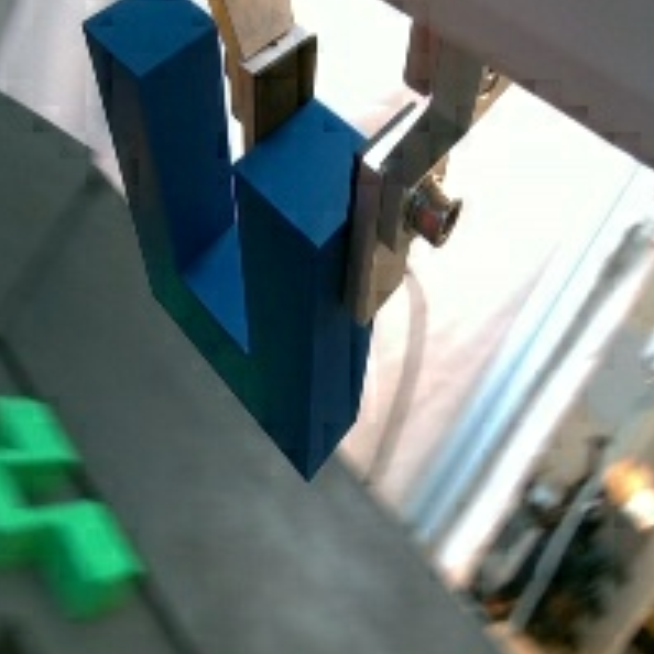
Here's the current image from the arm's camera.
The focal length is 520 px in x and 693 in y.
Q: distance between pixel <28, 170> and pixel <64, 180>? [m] 0.052
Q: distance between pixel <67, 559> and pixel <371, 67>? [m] 0.566
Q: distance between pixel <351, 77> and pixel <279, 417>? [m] 0.593
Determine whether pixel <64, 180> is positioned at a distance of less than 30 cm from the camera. nope
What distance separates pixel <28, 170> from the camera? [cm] 56.7
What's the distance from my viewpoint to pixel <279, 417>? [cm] 17.9
